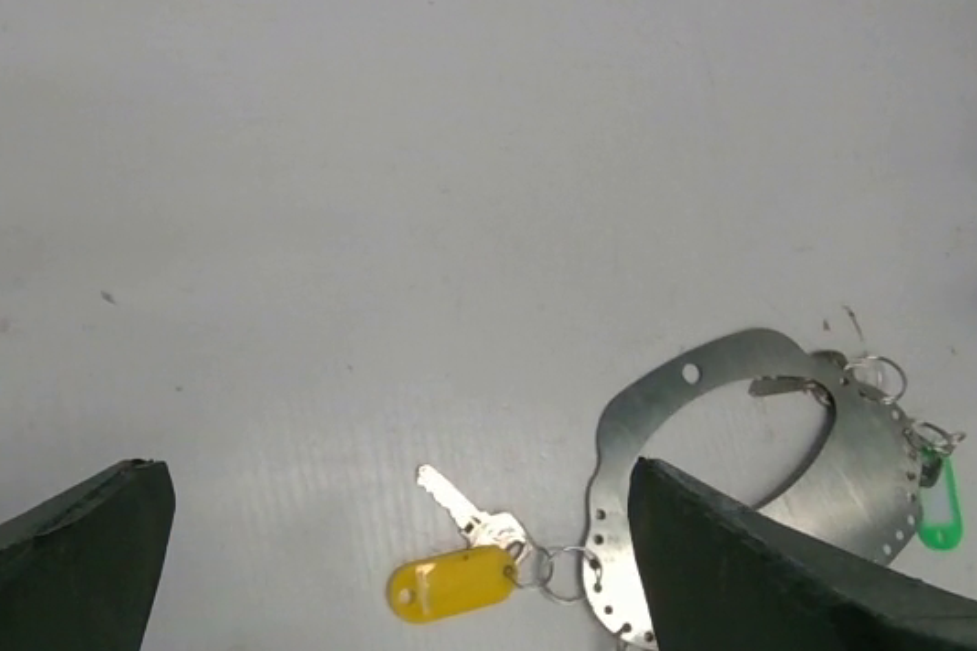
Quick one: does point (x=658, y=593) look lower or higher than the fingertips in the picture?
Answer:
In the picture, point (x=658, y=593) appears lower than the fingertips.
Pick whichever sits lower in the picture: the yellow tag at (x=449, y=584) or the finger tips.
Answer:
In the picture, the yellow tag at (x=449, y=584) appears lower than the finger tips.
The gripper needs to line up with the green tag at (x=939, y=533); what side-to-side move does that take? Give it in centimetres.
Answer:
Lining my fingers up with the green tag at (x=939, y=533) takes a sideways move of 23.6cm to the right.
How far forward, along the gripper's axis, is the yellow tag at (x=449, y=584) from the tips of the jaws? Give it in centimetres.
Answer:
Along where the gripper points, the separation between its tips and the yellow tag at (x=449, y=584) is 4.5cm.
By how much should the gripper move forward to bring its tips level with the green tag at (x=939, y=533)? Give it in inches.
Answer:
Looking down the gripper's axis, the fingertips are behind the green tag at (x=939, y=533) by 3.5in.
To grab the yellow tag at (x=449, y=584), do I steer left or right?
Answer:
The side of the gripper that the yellow tag at (x=449, y=584) is on is the right.
